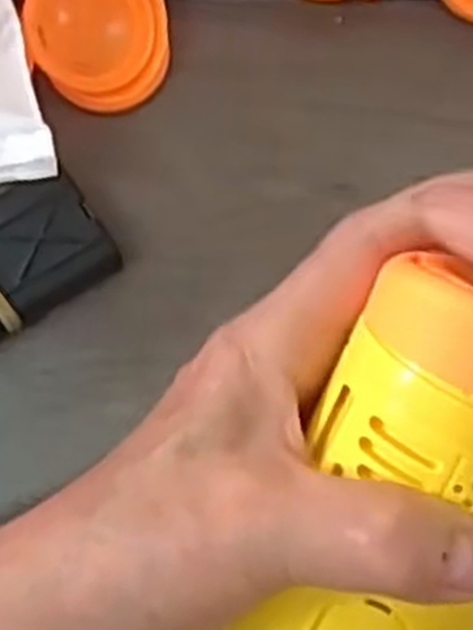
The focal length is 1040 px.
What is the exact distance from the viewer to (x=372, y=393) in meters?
0.216

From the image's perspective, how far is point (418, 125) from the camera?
1.004ft

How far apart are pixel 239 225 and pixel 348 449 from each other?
105 millimetres

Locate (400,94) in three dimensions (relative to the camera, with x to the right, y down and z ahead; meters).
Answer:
(0.049, -0.066, 0.306)

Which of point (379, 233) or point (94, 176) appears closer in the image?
point (379, 233)

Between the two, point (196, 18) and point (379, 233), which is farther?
point (196, 18)

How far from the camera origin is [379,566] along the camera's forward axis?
19.5cm

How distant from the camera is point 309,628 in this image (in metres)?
0.223

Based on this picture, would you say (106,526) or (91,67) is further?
(91,67)

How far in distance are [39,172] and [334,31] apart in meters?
0.101

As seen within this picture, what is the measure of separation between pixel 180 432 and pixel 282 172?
0.109 m

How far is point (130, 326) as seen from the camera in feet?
0.973

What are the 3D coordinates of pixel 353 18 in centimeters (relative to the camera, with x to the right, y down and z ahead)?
(3.5, -8.8, 30.5)

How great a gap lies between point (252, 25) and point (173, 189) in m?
0.054

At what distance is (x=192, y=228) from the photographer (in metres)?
0.303

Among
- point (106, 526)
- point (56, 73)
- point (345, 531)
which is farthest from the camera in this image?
point (56, 73)

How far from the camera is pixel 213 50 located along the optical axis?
0.998 ft

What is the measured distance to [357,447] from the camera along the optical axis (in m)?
0.216

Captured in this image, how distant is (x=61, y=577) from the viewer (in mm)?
224

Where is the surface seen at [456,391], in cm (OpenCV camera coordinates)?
(4.4, 1.5, 20.5)

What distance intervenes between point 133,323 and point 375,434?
0.339 feet

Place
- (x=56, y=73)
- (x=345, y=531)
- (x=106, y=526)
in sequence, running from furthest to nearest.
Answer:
(x=56, y=73) → (x=106, y=526) → (x=345, y=531)
